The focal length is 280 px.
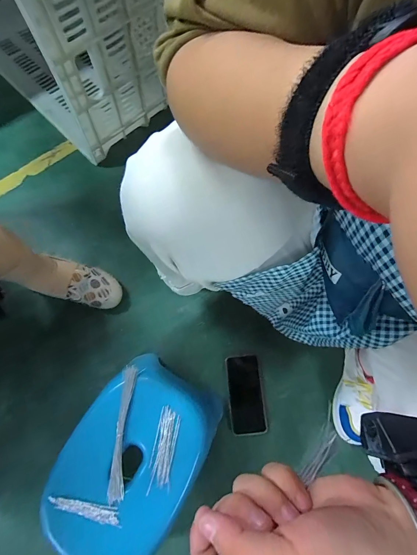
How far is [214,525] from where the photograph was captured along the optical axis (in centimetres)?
16.4

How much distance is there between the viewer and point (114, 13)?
1.816ft

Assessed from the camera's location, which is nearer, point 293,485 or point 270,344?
point 293,485

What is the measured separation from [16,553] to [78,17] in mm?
1034

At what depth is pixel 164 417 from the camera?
0.450 meters

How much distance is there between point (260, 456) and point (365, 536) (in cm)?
52.7

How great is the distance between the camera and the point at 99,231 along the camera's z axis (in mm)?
744

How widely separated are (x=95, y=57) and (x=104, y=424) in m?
0.711

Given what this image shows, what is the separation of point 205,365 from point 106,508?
31.0cm

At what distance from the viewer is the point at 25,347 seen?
0.645m

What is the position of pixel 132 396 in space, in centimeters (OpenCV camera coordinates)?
(-12.6, 19.9, 46.5)

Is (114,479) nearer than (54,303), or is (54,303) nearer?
(114,479)

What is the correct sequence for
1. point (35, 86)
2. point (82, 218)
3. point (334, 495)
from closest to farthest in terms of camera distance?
point (334, 495), point (82, 218), point (35, 86)

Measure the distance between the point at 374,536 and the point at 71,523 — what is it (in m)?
0.441

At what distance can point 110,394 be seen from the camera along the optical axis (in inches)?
18.26

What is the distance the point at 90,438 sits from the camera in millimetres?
445

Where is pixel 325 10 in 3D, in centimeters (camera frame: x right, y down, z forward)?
(6.4, -14.7, 15.4)

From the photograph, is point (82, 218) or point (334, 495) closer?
point (334, 495)

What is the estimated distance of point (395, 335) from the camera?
1.084 feet

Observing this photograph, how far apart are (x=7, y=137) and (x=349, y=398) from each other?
1.130 meters

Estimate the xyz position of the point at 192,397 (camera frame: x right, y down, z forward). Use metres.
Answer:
(-0.028, 0.213, 0.495)

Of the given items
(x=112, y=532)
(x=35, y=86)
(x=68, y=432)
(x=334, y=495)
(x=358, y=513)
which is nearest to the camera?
(x=358, y=513)

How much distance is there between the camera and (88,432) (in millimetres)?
450
